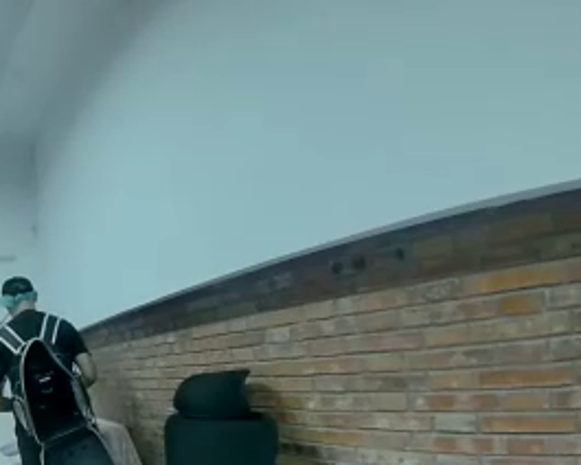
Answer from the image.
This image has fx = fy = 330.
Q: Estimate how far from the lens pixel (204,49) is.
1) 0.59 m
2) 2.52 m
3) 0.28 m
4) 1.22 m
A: 4
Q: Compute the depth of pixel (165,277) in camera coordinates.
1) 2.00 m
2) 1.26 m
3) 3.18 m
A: 2
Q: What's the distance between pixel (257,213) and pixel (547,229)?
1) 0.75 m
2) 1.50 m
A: 1
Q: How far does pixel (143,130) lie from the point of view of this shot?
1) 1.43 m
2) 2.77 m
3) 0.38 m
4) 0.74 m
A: 1
